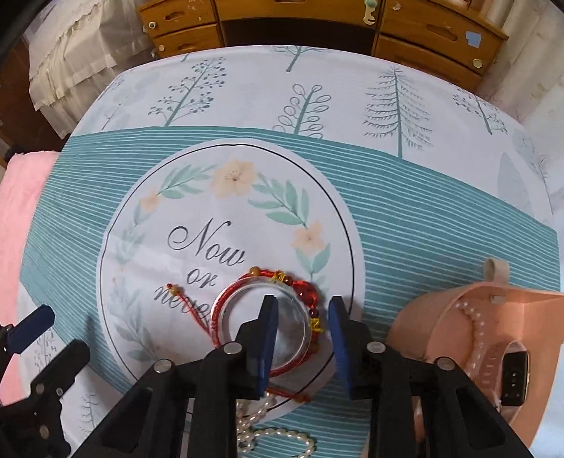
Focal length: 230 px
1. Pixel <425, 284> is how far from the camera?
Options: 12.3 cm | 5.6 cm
12.3 cm
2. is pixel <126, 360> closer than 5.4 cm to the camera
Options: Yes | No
No
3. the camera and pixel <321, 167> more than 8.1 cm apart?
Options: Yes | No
Yes
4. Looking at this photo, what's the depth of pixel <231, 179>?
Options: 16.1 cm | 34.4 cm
16.1 cm
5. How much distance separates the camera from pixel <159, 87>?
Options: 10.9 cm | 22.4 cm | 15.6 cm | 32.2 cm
22.4 cm
